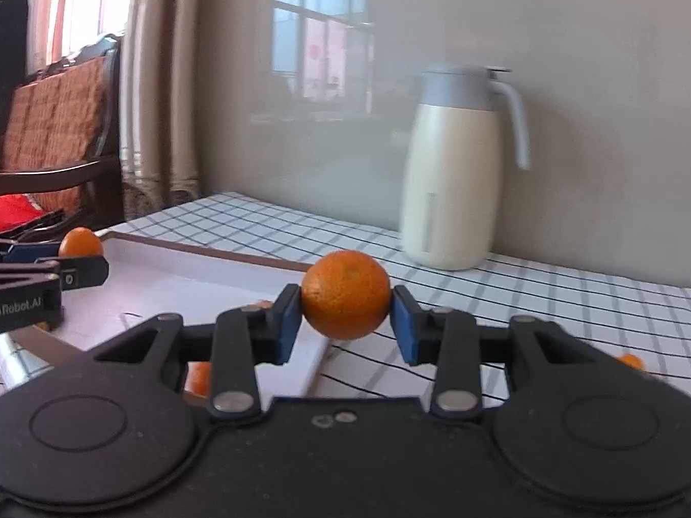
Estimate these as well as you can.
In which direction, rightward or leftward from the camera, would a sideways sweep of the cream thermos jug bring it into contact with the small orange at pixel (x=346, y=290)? leftward
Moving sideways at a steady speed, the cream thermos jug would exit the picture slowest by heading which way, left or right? left
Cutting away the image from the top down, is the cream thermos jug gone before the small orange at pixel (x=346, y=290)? yes
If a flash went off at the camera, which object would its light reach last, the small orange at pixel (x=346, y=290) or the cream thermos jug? the cream thermos jug
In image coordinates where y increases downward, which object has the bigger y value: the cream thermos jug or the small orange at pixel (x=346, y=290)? the small orange
